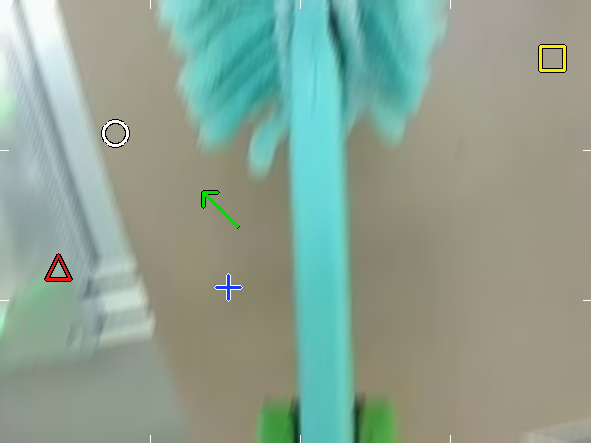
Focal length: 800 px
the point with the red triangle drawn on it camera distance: 57 centimeters.
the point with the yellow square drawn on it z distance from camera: 38 centimeters.
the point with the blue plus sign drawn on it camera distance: 44 centimeters.
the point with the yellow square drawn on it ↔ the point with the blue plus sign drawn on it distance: 21 centimeters.
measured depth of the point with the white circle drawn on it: 42 centimeters.
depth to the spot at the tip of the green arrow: 42 centimeters.
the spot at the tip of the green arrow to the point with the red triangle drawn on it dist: 20 centimeters.
